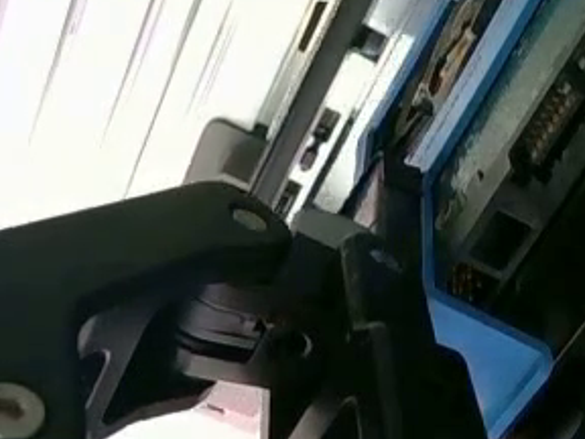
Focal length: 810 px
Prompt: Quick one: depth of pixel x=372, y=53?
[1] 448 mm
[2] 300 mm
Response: 2

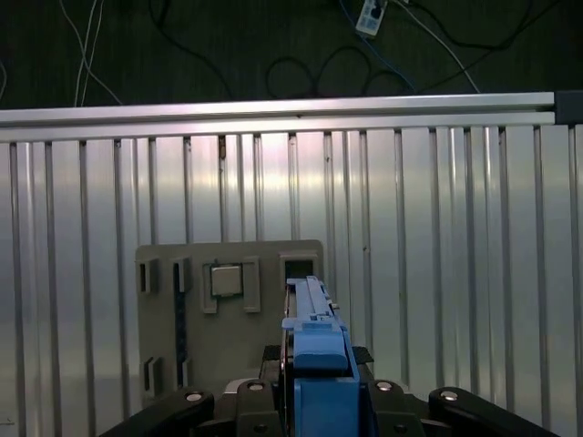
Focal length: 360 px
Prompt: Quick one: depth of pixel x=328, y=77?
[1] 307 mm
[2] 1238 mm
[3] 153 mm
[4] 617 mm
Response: 2

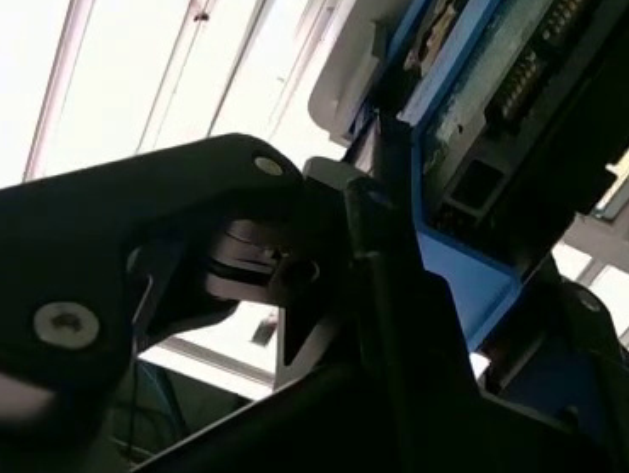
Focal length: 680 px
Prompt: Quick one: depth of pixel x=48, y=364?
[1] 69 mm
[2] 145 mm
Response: 1

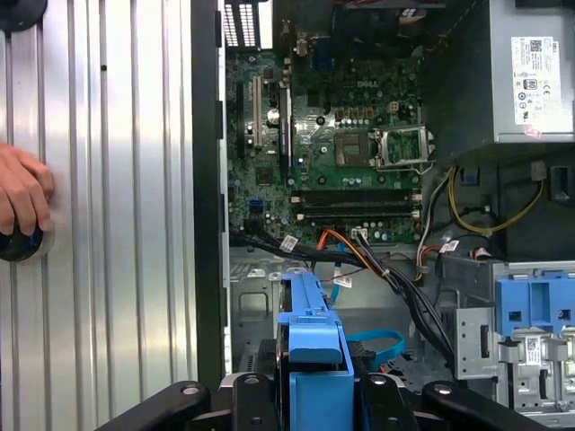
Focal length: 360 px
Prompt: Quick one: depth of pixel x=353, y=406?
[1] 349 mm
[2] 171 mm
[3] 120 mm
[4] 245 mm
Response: 3

